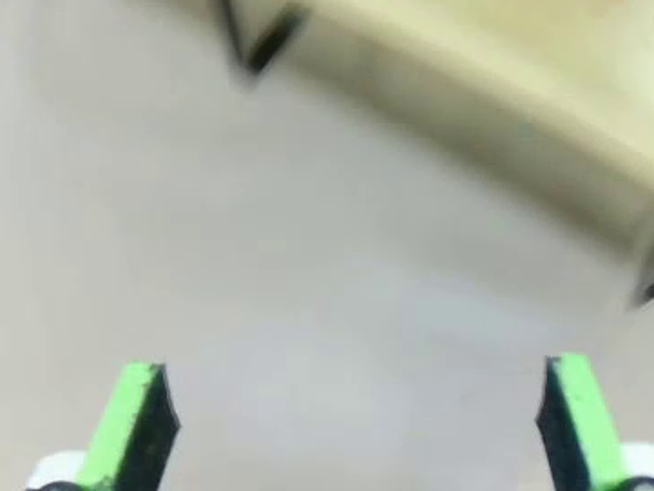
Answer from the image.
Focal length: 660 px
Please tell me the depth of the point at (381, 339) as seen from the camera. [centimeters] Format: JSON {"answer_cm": 50.9}
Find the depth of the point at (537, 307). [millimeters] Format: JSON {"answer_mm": 510}
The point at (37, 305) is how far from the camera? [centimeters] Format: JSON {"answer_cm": 52.8}
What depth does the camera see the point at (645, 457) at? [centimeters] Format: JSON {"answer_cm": 9.7}
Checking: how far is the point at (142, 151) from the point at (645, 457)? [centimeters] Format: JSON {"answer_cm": 53.2}
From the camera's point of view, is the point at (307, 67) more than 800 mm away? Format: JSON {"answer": false}
